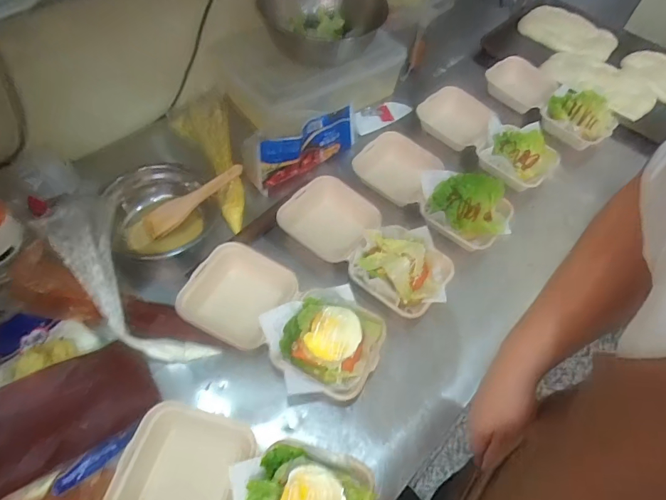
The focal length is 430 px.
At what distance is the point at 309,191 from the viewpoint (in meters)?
0.802

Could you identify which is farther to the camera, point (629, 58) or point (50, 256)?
point (629, 58)

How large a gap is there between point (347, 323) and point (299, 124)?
50.7 cm

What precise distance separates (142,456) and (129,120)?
2.538 ft

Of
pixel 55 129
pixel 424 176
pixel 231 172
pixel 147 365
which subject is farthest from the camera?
pixel 55 129

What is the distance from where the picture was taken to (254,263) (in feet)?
2.335

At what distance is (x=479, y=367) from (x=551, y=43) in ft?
3.465

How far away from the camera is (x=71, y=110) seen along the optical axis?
0.927 meters

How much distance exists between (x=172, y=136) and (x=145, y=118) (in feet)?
0.441

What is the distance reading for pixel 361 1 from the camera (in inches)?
38.56

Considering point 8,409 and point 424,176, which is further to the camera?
point 424,176

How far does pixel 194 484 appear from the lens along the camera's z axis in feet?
1.794

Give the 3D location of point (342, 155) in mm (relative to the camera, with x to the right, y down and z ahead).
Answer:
(21, -205, 940)

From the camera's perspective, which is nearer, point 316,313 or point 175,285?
point 316,313

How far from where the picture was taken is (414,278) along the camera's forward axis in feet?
2.276

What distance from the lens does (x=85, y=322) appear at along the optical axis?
0.648 meters

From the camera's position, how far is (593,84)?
1.147 m

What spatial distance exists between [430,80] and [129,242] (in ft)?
2.756

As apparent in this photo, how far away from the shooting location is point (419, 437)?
606 millimetres

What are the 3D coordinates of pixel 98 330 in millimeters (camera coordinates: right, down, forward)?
(-353, 122, 652)

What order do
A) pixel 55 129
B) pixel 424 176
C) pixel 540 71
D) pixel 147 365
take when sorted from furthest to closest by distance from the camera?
pixel 540 71
pixel 55 129
pixel 424 176
pixel 147 365

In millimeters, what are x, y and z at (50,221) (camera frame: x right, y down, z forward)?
(-407, -40, 625)

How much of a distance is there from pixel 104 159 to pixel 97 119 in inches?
4.59
